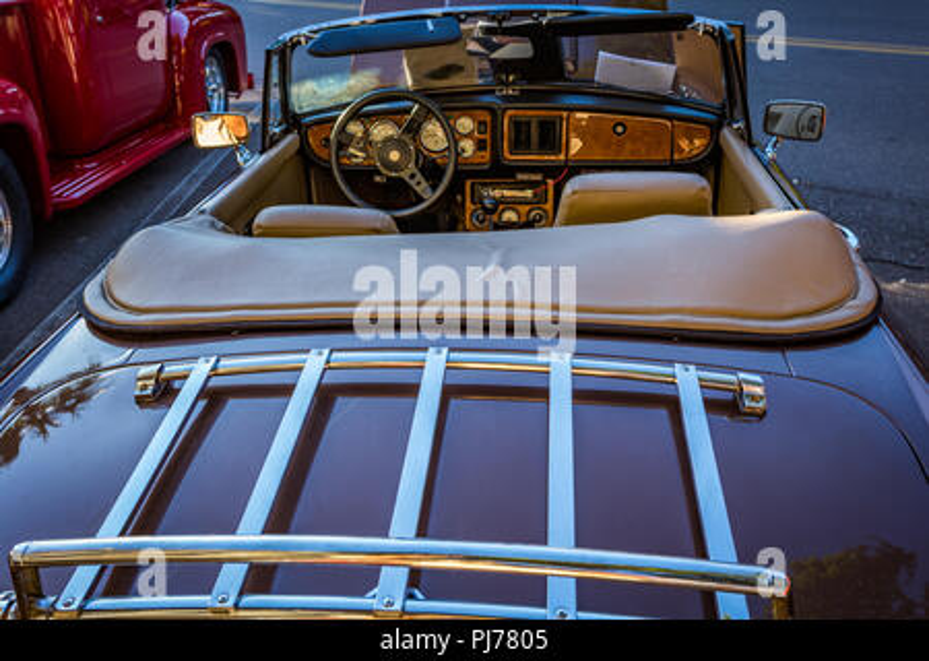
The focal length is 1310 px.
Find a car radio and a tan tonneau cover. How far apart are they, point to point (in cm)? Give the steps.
Car radio: at (508, 203), depth ≈ 309.4 cm
Tan tonneau cover: at (605, 273), depth ≈ 190.5 cm
Gap across the image ≈ 24.0 cm
Depth gap = 309.4 - 190.5 = 118.9 cm
Distance = √(gap across the image² + depth gap²) = √(24.0² + 118.9²) = 121.3 cm
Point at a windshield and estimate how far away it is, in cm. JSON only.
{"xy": [502, 52], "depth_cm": 291.7}
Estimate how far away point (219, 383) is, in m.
1.789
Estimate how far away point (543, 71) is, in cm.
296.8
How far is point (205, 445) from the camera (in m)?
1.696
